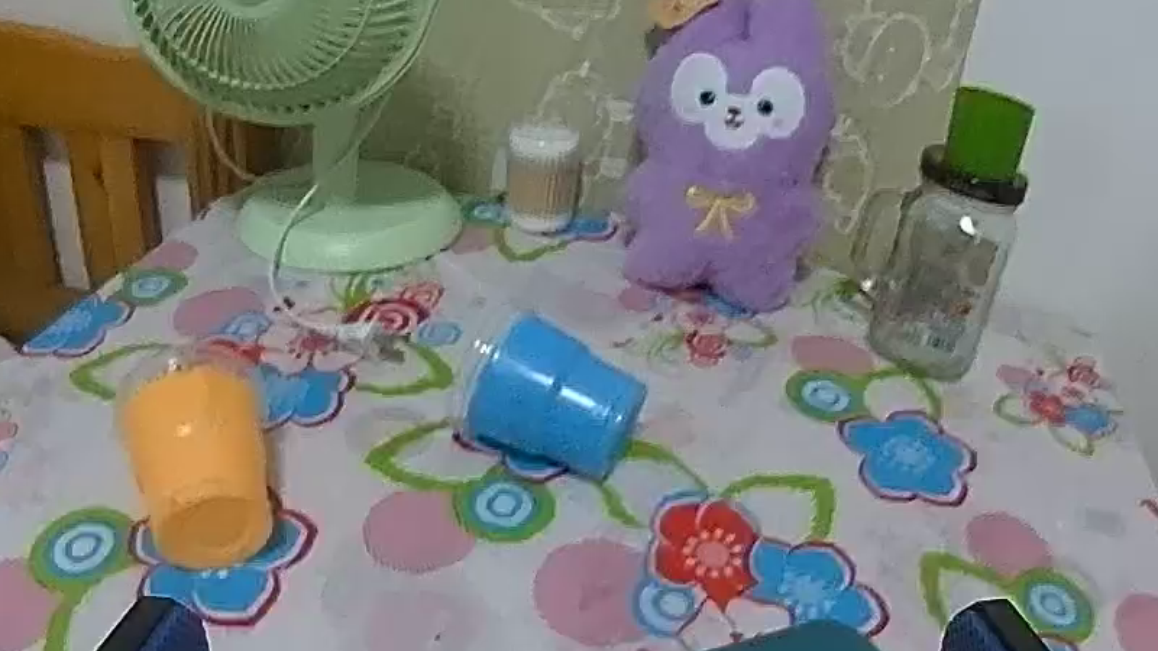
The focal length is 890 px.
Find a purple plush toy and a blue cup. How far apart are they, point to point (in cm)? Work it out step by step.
Purple plush toy: pixel (736, 110), depth ≈ 57.2 cm
Blue cup: pixel (543, 391), depth ≈ 42.1 cm
Difference in the image plane ≈ 21.8 cm
Depth difference = 57.2 - 42.1 = 15.1 cm
Distance = sqrt(difference in the image plane^2 + depth difference^2) = sqrt(21.8^2 + 15.1^2) = 26.5 cm
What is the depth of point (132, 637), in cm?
9.4
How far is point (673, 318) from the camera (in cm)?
59.2
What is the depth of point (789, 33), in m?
0.580
